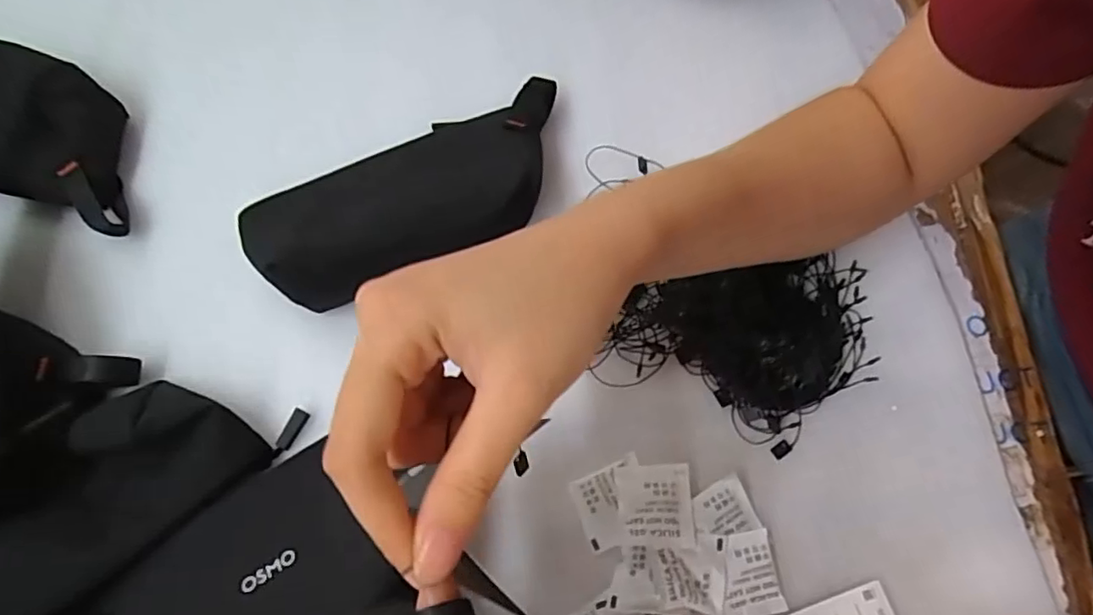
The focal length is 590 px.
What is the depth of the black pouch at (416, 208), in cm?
37.2
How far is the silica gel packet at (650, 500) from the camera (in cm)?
31.2
